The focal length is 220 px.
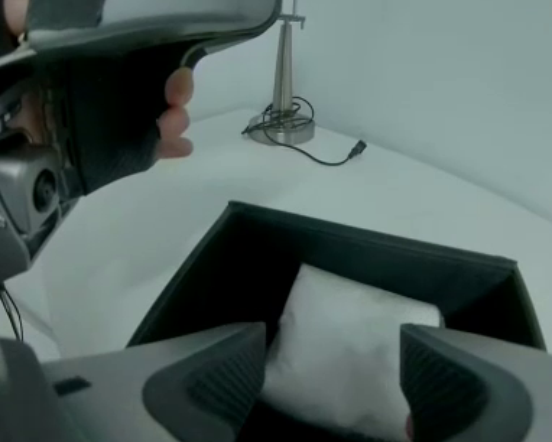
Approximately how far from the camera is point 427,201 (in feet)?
0.924

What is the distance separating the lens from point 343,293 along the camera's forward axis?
113 mm

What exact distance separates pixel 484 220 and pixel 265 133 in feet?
1.376

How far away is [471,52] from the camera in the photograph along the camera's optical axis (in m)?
0.219

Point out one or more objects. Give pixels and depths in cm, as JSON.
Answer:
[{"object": "tissue pack", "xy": [346, 332], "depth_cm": 10.8}]

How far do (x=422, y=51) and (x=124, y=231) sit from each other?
0.571 metres

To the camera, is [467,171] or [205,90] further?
[205,90]

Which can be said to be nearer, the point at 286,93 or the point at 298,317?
the point at 298,317

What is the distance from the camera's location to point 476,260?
0.308 ft

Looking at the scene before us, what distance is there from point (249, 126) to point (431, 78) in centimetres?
39.0

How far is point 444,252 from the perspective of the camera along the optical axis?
0.101 meters

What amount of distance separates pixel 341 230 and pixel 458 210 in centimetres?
27.8

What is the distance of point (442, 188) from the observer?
304 millimetres

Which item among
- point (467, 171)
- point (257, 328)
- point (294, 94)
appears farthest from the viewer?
point (294, 94)

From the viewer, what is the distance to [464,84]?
258 millimetres

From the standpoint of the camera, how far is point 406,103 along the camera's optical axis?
35.9 centimetres

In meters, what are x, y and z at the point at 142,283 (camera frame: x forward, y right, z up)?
(0.219, -0.143, -0.066)

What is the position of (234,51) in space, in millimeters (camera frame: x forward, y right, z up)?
(557, -141, 497)
